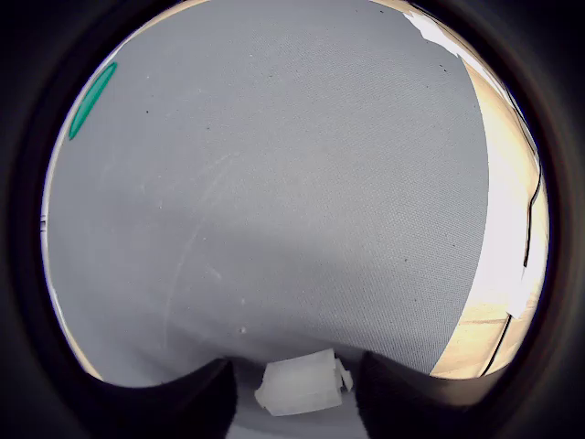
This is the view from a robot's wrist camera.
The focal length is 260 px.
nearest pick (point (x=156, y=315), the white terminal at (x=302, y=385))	the white terminal at (x=302, y=385)
